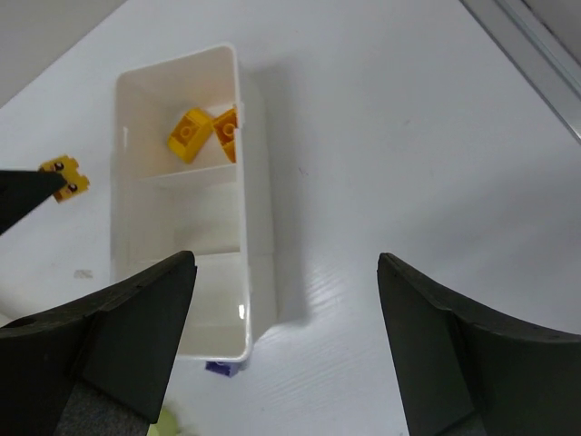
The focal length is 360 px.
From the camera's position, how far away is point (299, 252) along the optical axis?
38.4 cm

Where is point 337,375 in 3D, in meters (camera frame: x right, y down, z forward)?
(0.039, 0.162, 0.358)

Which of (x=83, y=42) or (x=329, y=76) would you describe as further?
(x=83, y=42)

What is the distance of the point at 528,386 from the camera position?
0.05 metres

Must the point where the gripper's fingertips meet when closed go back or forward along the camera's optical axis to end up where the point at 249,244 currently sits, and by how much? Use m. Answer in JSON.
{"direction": "forward", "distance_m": 0.160}

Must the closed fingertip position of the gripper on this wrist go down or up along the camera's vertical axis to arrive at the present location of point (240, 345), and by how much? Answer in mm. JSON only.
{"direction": "down", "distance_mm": 97}

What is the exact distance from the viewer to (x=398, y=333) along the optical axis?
12.0 cm

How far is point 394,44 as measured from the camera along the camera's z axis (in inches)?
14.99

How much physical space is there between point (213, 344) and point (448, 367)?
0.29 metres

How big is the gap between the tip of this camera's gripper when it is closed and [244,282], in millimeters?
161

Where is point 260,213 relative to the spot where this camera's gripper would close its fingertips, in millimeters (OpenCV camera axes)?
(-31, -21, 205)

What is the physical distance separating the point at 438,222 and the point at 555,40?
21.2 cm

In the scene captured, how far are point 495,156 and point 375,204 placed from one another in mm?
122

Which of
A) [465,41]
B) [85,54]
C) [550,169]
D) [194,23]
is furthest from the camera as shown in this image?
[85,54]

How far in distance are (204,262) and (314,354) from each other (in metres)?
0.16

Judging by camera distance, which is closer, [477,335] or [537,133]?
[477,335]

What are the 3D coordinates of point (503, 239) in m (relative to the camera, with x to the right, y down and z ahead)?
(0.191, 0.022, 0.330)

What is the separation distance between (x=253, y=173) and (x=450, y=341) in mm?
282

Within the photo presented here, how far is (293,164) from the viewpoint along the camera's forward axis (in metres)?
0.40

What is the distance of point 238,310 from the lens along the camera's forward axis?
39.2cm

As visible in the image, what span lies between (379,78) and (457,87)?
80 millimetres

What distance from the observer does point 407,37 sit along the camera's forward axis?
1.239ft

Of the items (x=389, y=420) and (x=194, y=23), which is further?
(x=194, y=23)

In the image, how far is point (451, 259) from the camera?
1.117ft

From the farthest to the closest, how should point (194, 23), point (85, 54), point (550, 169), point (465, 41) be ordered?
point (85, 54), point (194, 23), point (465, 41), point (550, 169)

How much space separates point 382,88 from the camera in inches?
14.91

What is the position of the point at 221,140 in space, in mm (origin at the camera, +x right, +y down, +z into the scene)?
(-82, -80, 378)
